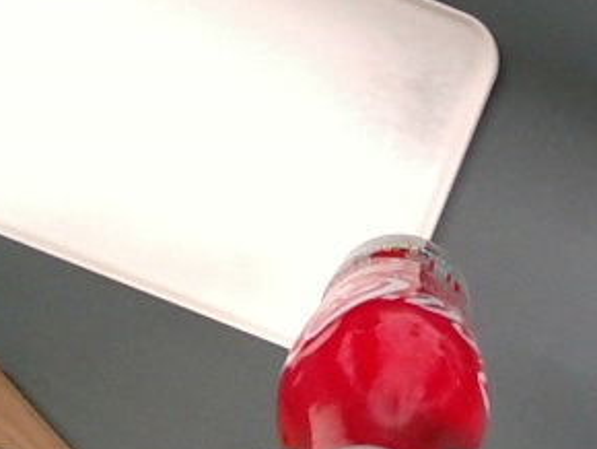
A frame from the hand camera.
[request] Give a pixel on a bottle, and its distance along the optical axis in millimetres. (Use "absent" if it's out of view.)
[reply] (381, 371), 160 millimeters
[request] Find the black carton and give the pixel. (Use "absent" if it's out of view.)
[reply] absent
